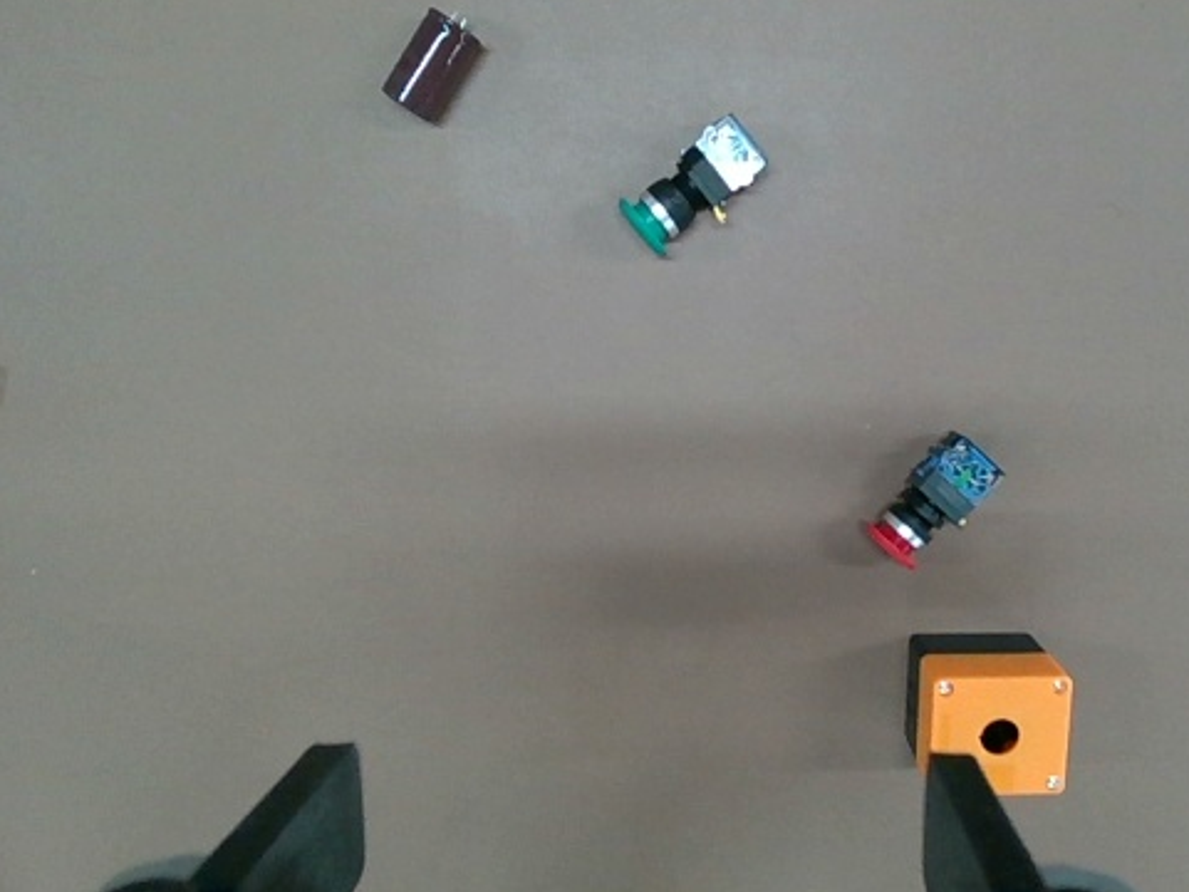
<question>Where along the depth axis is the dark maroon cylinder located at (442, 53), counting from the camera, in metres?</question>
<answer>0.495 m from the camera.</answer>
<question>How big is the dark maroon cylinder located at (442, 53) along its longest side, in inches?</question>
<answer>Around 2.1 in, longest side.</answer>
